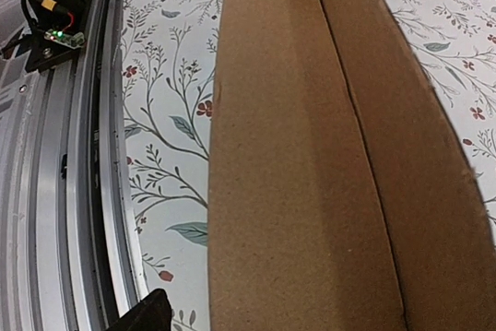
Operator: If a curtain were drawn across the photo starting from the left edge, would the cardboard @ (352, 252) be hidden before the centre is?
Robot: no
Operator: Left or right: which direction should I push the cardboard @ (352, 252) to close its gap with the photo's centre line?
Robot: left
